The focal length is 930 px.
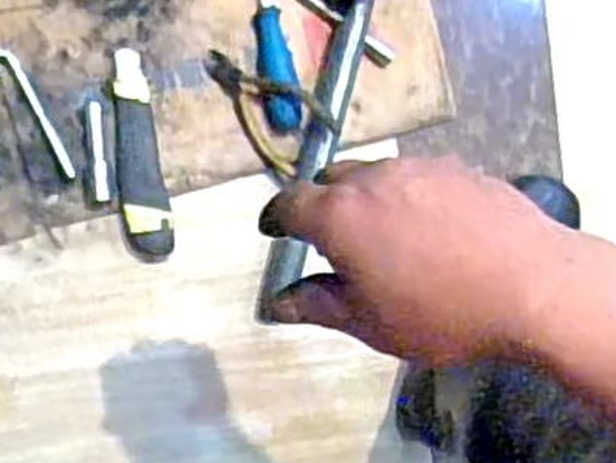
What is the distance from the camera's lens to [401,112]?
2.590 ft

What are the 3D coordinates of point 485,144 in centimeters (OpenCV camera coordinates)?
(15.0, -7.4, 81.2)

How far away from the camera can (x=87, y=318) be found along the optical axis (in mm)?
732

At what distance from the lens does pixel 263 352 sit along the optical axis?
76.4 centimetres

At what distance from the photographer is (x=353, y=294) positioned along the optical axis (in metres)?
0.36

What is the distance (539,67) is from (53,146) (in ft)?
1.36

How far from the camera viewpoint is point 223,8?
0.75 metres

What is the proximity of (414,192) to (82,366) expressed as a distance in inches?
18.09

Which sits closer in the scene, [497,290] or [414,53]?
[497,290]

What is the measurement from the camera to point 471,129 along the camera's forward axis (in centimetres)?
81.0

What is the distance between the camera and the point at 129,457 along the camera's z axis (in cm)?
74.6

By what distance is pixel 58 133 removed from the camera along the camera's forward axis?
0.71 m

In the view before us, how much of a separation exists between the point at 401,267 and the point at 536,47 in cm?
53.5

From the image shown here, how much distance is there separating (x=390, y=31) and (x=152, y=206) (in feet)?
0.82

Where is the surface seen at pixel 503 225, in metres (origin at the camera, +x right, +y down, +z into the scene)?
(0.069, -0.002, 0.337)

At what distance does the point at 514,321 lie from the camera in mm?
323

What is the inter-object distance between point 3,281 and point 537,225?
49.2cm

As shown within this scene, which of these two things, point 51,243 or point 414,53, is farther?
point 414,53

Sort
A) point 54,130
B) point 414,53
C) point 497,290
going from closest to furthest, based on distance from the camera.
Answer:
point 497,290 < point 54,130 < point 414,53

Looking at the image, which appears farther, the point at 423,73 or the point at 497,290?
the point at 423,73

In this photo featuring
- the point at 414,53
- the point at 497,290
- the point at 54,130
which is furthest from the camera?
the point at 414,53

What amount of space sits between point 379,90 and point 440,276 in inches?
18.47

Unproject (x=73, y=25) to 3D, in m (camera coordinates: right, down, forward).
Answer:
(-0.184, -0.161, 0.723)
